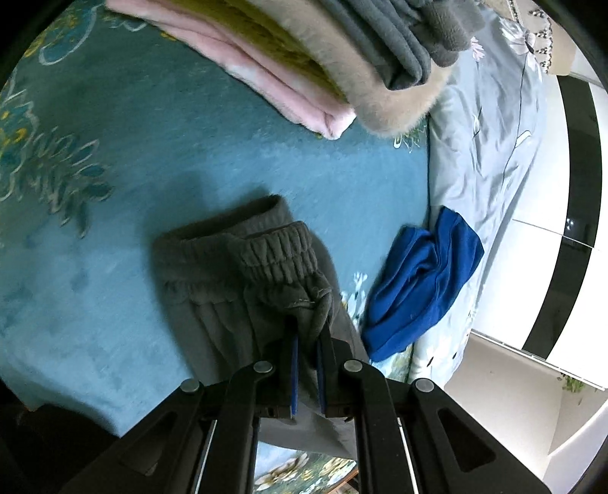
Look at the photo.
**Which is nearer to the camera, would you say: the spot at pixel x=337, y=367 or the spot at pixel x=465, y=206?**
the spot at pixel x=337, y=367

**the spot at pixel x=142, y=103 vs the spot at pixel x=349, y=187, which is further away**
the spot at pixel x=349, y=187

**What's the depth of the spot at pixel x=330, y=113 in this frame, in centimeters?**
18.8 cm

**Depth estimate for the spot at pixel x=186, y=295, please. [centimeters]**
16.8 cm

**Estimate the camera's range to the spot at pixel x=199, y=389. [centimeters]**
6.4 cm

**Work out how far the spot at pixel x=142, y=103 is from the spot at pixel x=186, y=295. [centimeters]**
16.1 cm

